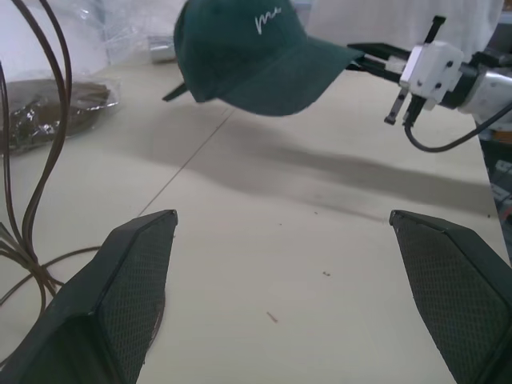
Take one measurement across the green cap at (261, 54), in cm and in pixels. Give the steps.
True size ≈ 21.2 cm
Edges: (175, 42), (345, 67)
Size in the image = √((345 − 175)² + (67 − 42)²) = 172 px
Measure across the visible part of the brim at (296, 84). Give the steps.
True size ≈ 6.6 cm
Edges: (279, 57), (310, 104)
Size in the image = √((310 − 279)² + (104 − 57)²) = 56 px
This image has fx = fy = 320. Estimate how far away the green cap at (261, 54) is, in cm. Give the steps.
Depth = focal length × true size / size in the image = 320 × 21.2 / 172 = 39.4 cm
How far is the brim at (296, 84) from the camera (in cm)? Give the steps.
Depth = focal length × true size / size in the image = 320 × 6.6 / 56 = 37.7 cm
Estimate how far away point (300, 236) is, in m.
0.33
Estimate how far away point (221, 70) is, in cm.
38.6
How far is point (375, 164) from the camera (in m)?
0.42
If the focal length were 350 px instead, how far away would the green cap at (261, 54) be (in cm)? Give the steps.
Depth = focal length × true size / size in the image = 350 × 21.2 / 172 = 43.1 cm
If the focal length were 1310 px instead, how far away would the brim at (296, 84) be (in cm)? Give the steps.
Depth = focal length × true size / size in the image = 1310 × 6.6 / 56 = 154.4 cm
